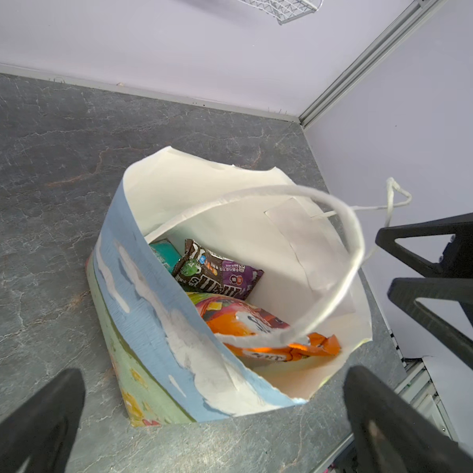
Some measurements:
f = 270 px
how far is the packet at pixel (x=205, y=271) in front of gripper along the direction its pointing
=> It's 0.188 metres.
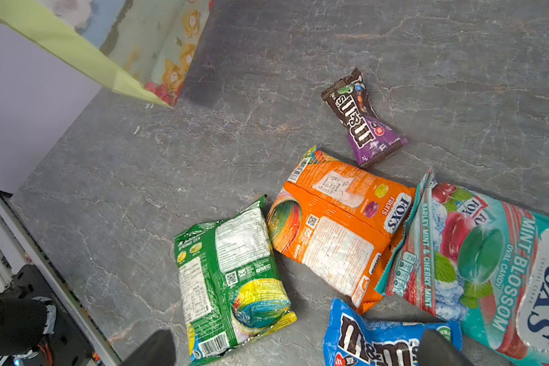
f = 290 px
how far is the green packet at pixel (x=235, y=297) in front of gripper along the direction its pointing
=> It's 0.157 metres.
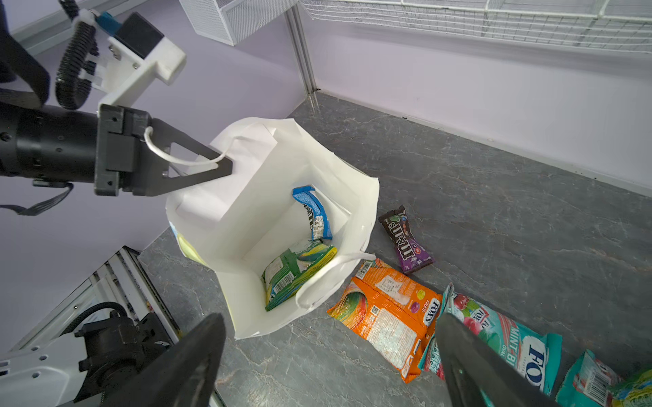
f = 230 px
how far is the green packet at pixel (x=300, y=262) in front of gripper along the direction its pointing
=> It's 0.233 metres.
